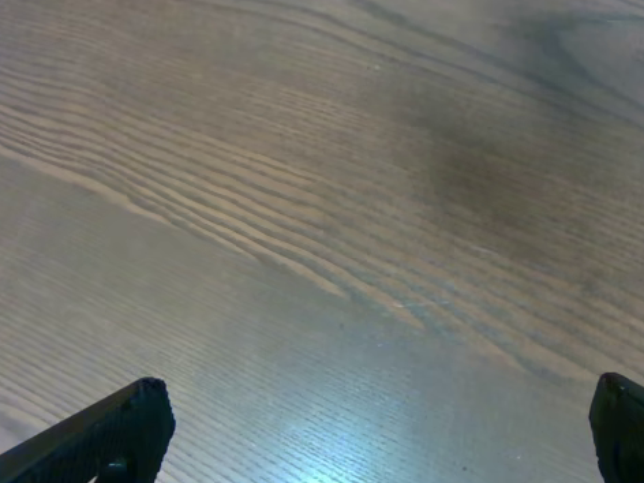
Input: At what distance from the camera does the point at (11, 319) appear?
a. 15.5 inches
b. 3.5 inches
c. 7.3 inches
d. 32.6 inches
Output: a
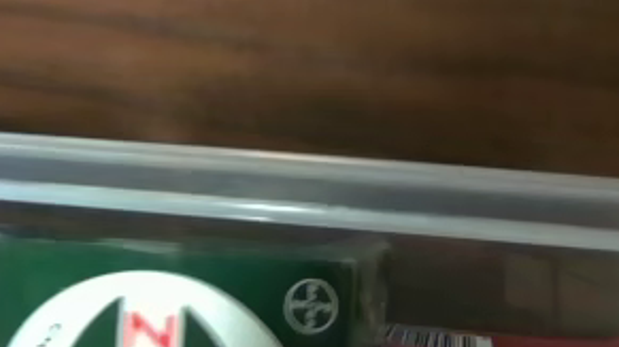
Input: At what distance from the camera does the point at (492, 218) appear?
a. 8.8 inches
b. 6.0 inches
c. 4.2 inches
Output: b
